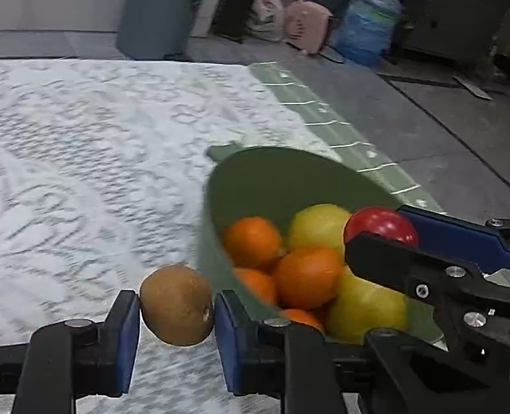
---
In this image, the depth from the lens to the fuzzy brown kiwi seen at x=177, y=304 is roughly 149 mm.
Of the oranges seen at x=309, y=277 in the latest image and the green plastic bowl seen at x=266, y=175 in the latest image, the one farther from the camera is the green plastic bowl.
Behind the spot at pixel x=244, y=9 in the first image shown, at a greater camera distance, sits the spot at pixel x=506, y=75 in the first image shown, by 1993 mm.
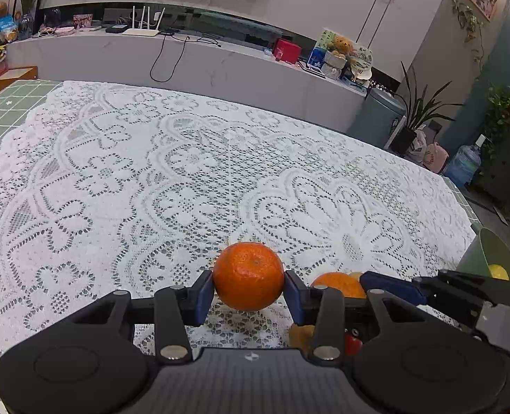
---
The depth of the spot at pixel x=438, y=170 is 1798 mm.
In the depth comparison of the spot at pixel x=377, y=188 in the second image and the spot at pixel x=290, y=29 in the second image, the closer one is the spot at pixel x=377, y=188 in the second image.
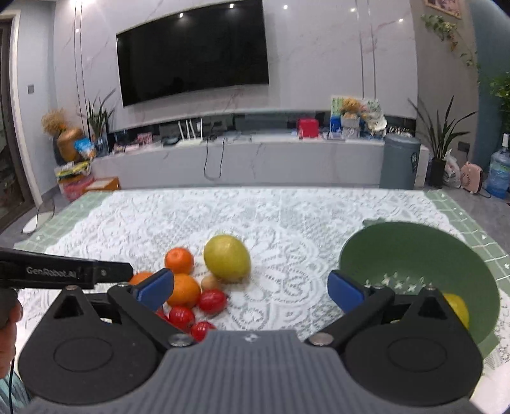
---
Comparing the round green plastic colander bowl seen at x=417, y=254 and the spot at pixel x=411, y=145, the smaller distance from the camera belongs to the round green plastic colander bowl seen at x=417, y=254.
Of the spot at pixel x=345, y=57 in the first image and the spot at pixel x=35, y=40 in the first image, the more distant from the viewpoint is the spot at pixel x=345, y=57 in the first image.
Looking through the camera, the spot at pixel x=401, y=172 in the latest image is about 1256 mm away.
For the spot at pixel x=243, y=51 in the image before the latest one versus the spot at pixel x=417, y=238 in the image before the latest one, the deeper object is the spot at pixel x=243, y=51 in the image before the latest one.
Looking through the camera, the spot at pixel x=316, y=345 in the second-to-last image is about 62 mm away.
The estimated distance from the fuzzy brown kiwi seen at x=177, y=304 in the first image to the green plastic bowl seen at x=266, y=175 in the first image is 248 mm.
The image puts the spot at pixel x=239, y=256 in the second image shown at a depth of 140 mm.
